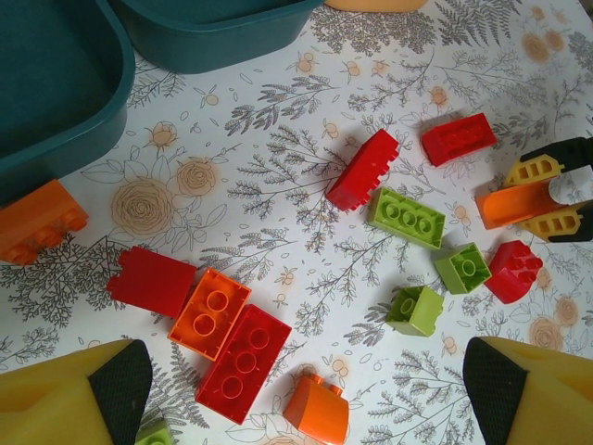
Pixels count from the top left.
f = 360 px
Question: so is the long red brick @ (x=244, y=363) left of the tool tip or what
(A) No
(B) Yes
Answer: B

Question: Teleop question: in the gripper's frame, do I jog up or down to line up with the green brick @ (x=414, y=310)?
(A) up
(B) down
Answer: B

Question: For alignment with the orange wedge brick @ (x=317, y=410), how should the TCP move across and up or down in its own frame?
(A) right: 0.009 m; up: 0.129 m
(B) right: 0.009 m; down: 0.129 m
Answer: B

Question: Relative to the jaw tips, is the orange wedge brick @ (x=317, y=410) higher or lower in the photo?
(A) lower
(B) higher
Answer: A

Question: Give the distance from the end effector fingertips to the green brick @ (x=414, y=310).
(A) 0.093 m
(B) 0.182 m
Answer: B

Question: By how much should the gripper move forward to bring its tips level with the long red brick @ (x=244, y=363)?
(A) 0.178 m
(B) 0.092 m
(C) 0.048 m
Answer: B

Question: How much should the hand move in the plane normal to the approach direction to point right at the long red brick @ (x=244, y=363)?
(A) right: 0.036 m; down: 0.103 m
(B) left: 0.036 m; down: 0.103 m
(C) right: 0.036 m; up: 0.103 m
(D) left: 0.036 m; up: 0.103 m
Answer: B

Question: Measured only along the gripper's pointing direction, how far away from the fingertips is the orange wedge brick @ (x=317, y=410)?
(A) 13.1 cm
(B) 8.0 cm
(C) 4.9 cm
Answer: B

